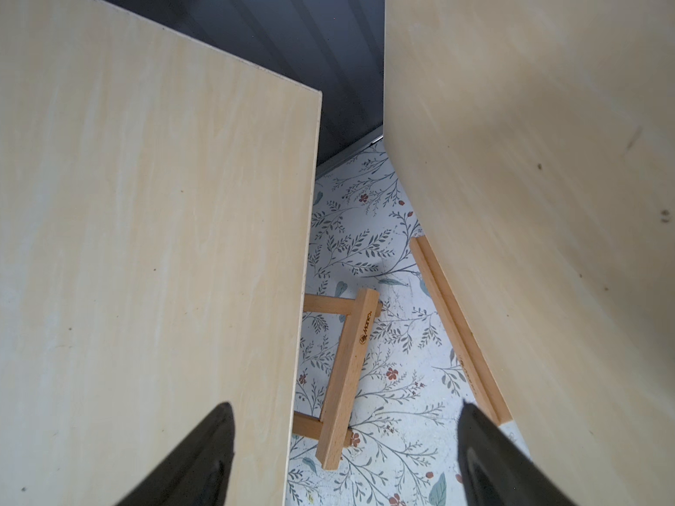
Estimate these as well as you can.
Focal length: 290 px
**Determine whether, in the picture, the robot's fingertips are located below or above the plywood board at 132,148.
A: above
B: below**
B

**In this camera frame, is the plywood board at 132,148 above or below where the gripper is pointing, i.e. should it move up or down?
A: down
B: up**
B

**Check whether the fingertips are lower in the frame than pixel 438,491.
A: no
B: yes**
A

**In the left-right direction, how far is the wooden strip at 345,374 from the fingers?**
0.5 cm to the left.

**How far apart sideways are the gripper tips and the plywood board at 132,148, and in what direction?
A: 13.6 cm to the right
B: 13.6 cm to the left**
B

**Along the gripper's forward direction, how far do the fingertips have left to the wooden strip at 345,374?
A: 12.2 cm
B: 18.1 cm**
B

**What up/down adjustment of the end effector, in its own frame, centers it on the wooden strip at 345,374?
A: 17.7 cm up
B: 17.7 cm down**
B

